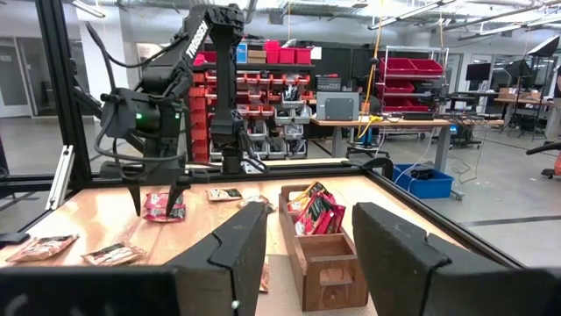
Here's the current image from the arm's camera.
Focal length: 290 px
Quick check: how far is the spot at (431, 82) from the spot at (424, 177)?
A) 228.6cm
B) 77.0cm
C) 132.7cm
C) 132.7cm
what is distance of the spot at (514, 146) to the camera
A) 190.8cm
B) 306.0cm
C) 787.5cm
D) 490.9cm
D) 490.9cm
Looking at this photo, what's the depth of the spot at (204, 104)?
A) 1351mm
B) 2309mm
B) 2309mm
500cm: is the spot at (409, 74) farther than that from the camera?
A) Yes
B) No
B) No
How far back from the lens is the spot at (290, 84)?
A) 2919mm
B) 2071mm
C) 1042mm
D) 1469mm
B) 2071mm
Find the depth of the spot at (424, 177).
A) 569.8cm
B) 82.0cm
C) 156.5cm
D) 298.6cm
D) 298.6cm
